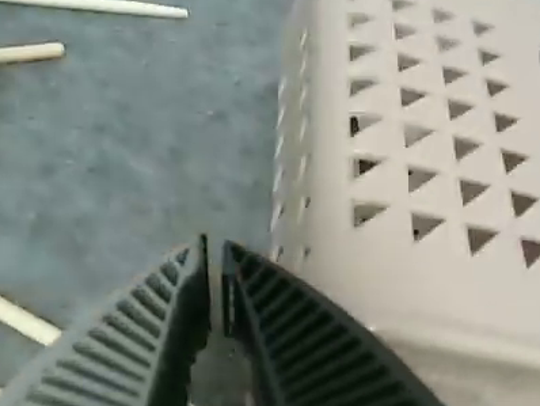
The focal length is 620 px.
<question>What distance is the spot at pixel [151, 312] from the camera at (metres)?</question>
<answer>0.108 metres</answer>
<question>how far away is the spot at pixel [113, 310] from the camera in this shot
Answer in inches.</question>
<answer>4.2 inches</answer>
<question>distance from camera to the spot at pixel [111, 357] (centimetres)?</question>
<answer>9.6 centimetres</answer>
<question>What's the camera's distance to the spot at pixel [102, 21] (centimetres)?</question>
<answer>20.8 centimetres</answer>
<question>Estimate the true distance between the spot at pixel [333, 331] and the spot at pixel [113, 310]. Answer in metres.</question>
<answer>0.038 metres</answer>
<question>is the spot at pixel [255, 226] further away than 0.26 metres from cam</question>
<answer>No</answer>
